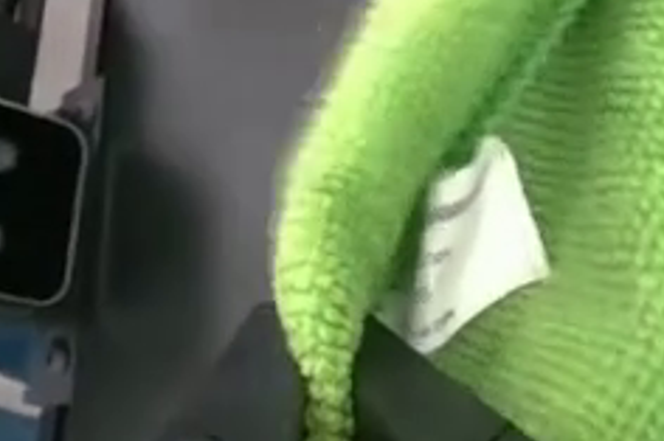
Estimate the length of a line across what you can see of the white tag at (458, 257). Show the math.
Real size ≈ 1.4 cm
Endpoints: (424, 205), (489, 304)
Size in pixels = √((489 - 424)² + (304 - 205)²) = 118 px
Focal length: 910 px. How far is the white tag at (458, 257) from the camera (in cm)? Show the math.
Distance from the camera = focal length × real size / size in pixels = 910 × 1.4 / 118 = 10.8 cm
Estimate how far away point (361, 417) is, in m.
0.080
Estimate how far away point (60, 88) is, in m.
0.208
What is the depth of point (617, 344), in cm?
10.0
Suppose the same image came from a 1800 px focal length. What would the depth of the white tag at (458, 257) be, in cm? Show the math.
Distance from the camera = focal length × real size / size in pixels = 1800 × 1.4 / 118 = 21.4 cm
